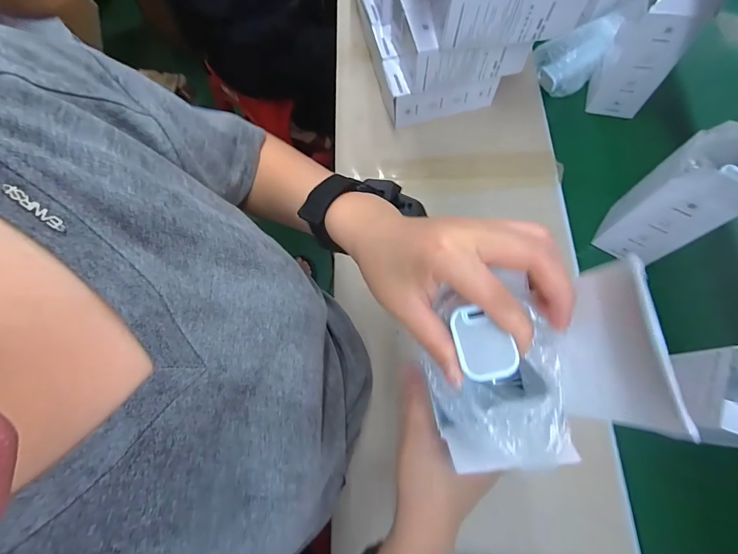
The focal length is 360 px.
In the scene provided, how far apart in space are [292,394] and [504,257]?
13.9 centimetres

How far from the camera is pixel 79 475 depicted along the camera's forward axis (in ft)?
0.446

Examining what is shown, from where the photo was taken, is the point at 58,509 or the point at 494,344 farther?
the point at 494,344

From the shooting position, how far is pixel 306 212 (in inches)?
9.99

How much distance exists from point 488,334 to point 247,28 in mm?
1090

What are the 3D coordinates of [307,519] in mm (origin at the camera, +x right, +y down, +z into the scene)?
(-35, 139, 208)

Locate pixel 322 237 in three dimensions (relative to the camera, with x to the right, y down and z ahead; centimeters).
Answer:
(-3.4, -2.9, 26.4)

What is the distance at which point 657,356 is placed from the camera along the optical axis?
0.145 meters

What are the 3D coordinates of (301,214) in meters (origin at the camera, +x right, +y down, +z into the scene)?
(-0.047, -0.044, 0.255)

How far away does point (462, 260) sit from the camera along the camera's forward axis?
0.180 metres

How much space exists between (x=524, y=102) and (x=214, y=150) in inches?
22.77

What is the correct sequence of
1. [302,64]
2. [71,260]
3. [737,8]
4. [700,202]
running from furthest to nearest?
[302,64], [737,8], [700,202], [71,260]

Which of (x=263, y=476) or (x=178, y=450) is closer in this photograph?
(x=178, y=450)

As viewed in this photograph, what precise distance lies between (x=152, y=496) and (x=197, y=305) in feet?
0.274

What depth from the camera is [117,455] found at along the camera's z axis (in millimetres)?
147

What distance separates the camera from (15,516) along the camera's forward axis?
0.400 ft

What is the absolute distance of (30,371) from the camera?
13.4 centimetres

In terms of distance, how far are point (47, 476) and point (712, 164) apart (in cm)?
54.1

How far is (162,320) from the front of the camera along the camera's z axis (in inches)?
6.68

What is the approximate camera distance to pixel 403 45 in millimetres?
562

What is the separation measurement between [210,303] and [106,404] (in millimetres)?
60

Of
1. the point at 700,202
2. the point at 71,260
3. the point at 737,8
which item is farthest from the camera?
the point at 737,8
